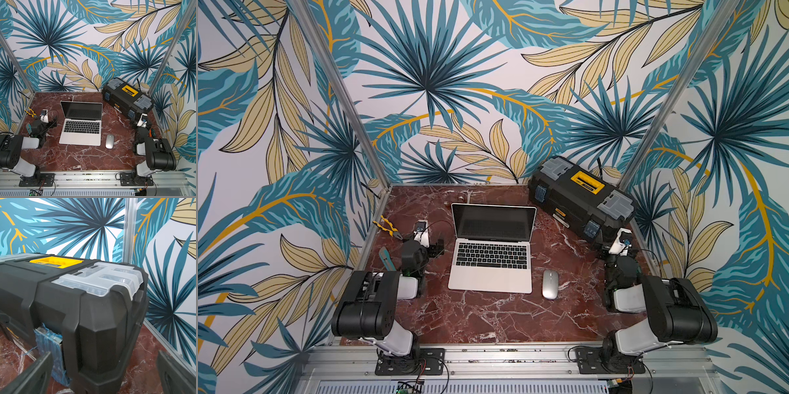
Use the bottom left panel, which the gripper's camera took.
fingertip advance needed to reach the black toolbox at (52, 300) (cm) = 4
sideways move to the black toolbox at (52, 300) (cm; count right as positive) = -6
